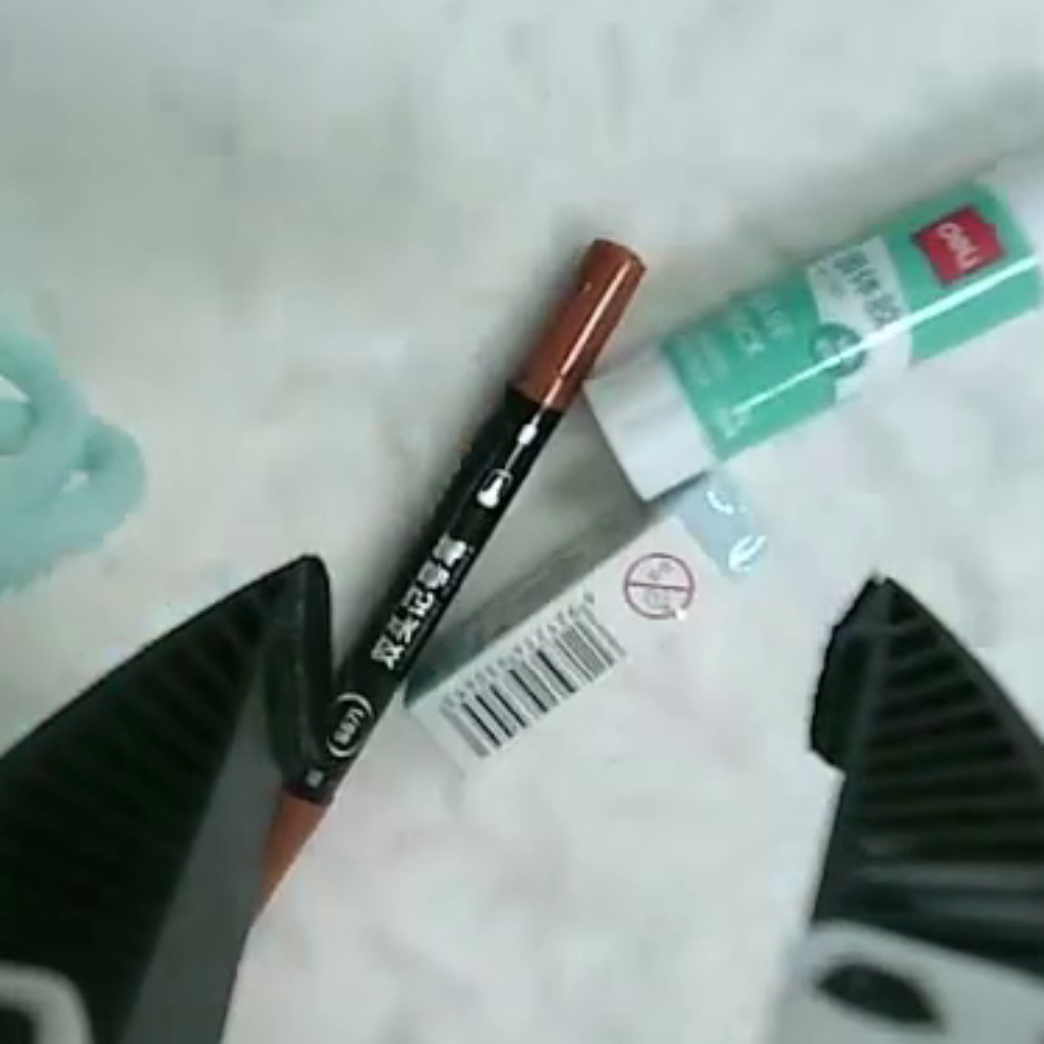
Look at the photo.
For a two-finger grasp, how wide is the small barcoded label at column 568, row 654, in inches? roughly 0.5 inches
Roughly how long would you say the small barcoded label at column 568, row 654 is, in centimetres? roughly 3.2 centimetres
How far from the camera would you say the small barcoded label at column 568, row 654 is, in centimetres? roughly 21.5 centimetres
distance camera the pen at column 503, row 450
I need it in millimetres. roughly 207 millimetres
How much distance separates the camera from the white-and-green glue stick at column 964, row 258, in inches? roughly 7.5 inches
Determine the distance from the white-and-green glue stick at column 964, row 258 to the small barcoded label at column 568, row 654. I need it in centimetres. roughly 8.9 centimetres
